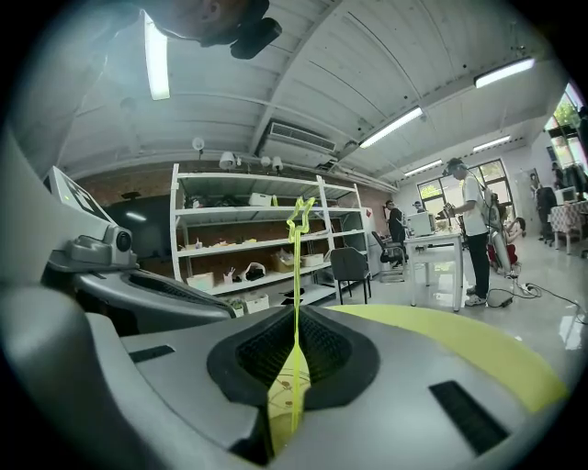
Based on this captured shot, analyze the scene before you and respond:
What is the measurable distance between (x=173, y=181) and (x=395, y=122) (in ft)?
10.798

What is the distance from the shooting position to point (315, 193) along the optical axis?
2743mm

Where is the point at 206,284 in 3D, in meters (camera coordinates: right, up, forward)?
(-1.003, -0.535, 1.349)

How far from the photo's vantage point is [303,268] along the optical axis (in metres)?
1.964

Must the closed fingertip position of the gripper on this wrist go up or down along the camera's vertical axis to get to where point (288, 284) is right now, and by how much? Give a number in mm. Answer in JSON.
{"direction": "down", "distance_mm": 895}

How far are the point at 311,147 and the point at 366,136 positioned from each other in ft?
4.160

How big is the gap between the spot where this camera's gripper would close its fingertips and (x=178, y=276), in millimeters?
1644

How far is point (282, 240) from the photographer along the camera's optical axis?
1859 mm

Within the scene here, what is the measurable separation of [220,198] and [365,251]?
9.734 feet

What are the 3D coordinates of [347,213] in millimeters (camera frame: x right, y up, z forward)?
(1170, 519, 3017)

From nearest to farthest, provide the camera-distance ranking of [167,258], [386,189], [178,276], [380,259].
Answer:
[178,276]
[167,258]
[380,259]
[386,189]

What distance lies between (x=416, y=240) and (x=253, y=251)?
2.332m

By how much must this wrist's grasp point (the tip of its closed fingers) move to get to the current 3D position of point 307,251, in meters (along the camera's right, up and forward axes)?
(0.231, -0.263, 2.652)

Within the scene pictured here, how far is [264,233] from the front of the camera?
2.438 m

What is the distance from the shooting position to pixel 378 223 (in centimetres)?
449.4

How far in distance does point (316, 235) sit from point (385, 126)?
7.341 feet

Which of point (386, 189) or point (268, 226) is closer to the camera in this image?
point (268, 226)

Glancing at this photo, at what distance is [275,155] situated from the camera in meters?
2.409

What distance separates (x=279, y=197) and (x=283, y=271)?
4.842 feet

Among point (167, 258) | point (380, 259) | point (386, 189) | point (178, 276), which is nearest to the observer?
point (178, 276)

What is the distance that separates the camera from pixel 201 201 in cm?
143.5

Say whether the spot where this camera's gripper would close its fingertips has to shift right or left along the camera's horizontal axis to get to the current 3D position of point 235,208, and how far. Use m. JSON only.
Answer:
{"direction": "left", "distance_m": 0.714}

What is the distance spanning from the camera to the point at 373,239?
119.11 inches

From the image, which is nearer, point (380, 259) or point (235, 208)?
point (235, 208)

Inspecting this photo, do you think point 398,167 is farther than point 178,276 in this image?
Yes

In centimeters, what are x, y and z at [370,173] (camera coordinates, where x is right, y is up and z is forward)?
(263.1, 223.7, 431.3)

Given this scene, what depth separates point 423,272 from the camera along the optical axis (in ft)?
7.476
